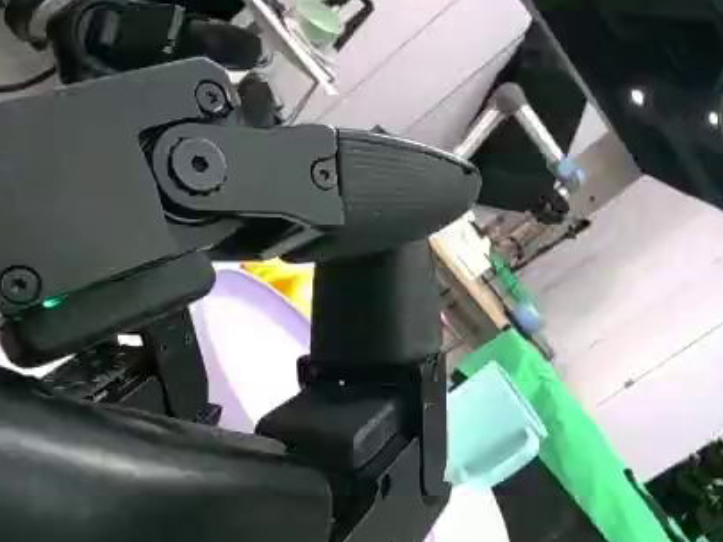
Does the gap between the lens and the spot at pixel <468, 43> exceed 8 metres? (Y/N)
N
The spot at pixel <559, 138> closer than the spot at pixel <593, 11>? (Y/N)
Y
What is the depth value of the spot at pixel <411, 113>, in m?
3.27 metres
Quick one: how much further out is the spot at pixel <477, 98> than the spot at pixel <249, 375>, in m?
2.88 metres
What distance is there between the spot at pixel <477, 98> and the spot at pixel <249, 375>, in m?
3.05 metres
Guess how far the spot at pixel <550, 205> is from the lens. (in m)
2.71 metres
